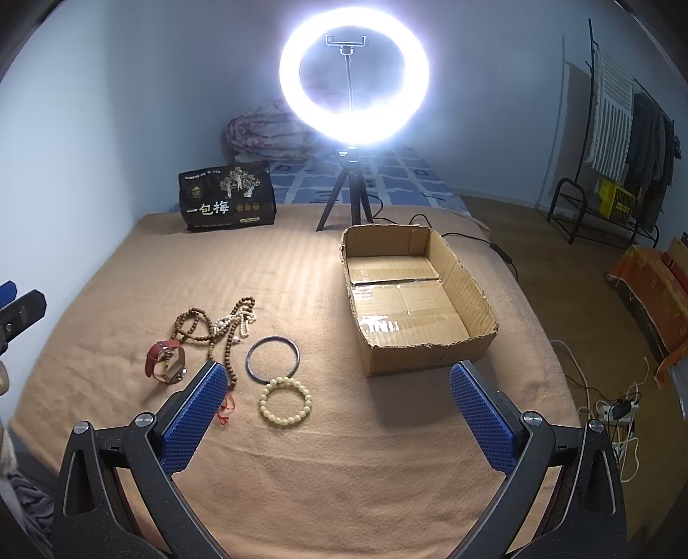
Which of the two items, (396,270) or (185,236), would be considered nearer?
(396,270)

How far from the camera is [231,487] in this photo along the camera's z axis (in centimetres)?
19.5

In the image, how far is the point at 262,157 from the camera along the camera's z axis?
113.4 centimetres

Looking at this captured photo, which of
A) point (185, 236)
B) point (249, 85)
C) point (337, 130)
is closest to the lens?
point (337, 130)

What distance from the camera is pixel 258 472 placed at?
0.212 m

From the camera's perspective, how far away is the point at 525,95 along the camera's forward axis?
1.113 meters

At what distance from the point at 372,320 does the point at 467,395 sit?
27.6 centimetres

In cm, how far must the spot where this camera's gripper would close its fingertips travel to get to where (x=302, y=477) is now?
17.8

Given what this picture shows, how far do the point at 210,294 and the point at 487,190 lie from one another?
6.405 ft

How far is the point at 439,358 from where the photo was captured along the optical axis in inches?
11.02

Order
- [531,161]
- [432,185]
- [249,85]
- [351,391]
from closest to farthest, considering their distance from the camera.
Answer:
[351,391], [432,185], [249,85], [531,161]

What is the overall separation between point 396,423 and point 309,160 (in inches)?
44.85

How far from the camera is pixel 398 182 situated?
0.881 meters

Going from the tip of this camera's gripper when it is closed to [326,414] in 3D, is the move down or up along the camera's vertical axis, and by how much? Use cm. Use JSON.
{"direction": "down", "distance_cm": 10.6}

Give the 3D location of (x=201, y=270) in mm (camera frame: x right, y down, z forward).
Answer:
(-269, -29, 468)

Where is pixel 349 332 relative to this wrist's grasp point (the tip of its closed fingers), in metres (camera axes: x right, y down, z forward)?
(0.014, 0.027, 0.228)

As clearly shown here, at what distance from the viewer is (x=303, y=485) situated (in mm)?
204

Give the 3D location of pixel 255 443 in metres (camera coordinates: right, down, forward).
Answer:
(-0.089, 0.169, 0.236)

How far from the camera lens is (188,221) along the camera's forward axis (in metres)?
0.567

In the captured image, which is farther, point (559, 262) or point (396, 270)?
point (559, 262)

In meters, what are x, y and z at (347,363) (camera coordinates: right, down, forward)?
(0.011, 0.096, 0.320)

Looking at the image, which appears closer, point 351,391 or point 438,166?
point 351,391

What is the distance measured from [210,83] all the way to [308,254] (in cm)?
108.3

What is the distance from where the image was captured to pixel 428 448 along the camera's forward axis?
0.231 metres

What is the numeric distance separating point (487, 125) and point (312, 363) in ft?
6.180

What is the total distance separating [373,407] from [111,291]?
0.564 m

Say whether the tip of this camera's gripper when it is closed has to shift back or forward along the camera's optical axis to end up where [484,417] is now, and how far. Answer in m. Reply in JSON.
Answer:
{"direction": "back", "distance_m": 0.056}
